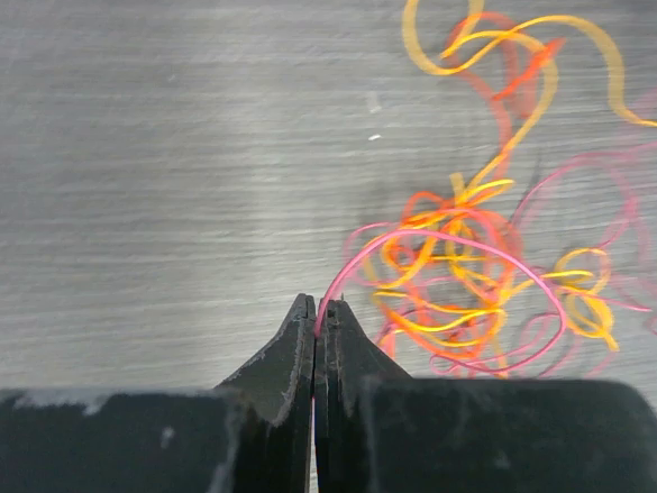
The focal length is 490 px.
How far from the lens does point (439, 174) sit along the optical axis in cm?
26.7

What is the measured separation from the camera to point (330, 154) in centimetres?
25.4

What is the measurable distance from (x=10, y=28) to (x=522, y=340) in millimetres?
317

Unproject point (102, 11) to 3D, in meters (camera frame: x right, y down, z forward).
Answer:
(-0.103, -0.107, 0.221)

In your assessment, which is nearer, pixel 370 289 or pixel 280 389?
pixel 280 389

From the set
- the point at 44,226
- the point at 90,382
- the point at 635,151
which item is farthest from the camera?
the point at 635,151

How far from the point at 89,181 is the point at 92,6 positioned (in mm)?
80

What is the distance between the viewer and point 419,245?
27.3 centimetres

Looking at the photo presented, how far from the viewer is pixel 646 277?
307 millimetres

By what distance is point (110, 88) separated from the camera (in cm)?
22.8

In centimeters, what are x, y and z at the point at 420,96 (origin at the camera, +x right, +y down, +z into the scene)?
(4.9, -8.0, 25.6)

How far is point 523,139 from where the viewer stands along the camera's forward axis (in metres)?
0.27

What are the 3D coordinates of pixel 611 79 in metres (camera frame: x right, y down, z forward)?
(0.162, -0.096, 0.274)

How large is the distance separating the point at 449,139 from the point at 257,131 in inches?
4.08

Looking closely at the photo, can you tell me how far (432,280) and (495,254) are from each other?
0.132 feet

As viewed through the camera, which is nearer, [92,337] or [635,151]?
[92,337]

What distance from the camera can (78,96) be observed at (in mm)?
226

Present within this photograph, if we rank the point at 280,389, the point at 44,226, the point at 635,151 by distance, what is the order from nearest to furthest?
the point at 280,389 → the point at 44,226 → the point at 635,151

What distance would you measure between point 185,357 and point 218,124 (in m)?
0.12

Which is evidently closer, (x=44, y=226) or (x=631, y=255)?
(x=44, y=226)

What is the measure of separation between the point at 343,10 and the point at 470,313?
18.1 cm

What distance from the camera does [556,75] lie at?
267mm

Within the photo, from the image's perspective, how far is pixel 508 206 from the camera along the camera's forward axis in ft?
0.91
